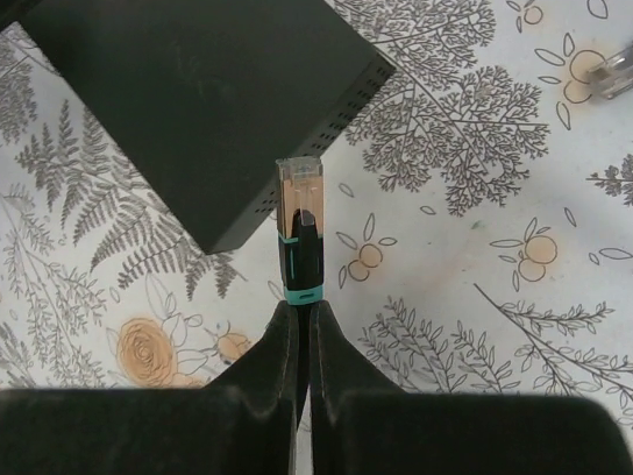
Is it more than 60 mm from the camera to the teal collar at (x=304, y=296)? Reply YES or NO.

YES

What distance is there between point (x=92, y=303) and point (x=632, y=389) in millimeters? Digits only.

248

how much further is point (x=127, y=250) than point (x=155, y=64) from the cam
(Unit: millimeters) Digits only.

50

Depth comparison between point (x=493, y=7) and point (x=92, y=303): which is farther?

point (x=92, y=303)

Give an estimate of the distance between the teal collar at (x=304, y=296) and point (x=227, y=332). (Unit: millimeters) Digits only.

93

